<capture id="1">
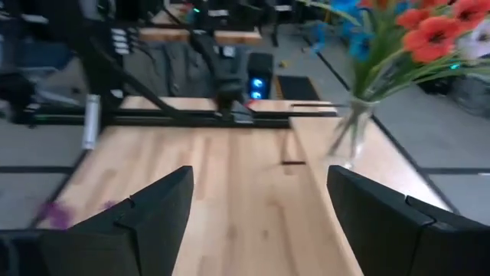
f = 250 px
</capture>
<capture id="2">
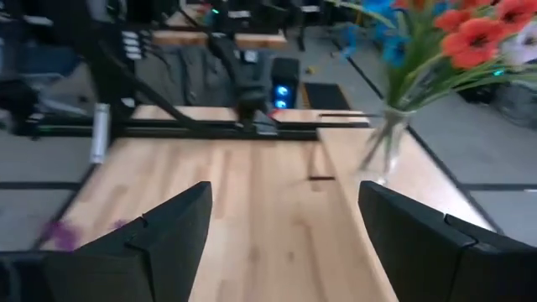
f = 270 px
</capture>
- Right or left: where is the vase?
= right
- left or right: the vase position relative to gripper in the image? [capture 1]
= right
